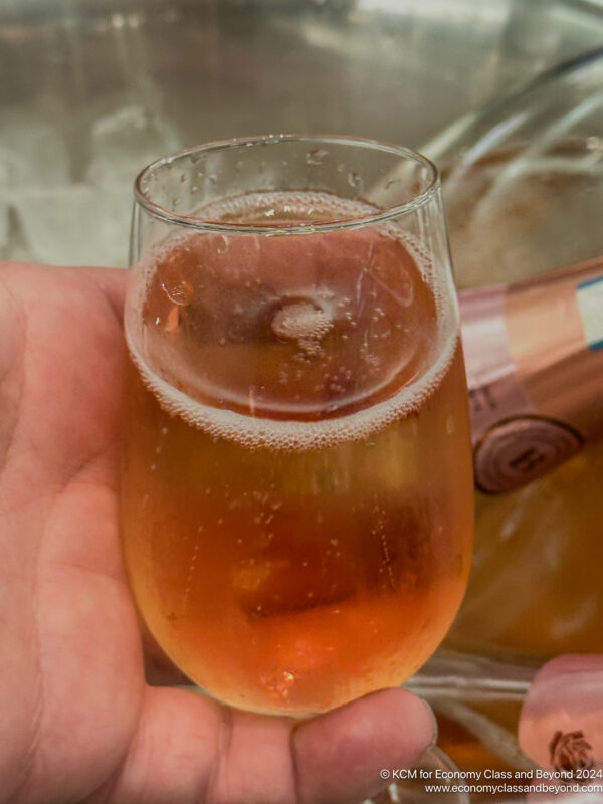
Point (35, 400) appears at a camera distance of 27.6 cm.
The segment joining the stemless wine glass located at (294, 420) and the glass rim located at (284, 227) has a length of 3.6 cm.
From point (144, 495) to point (223, 266) it is 4.9 cm.
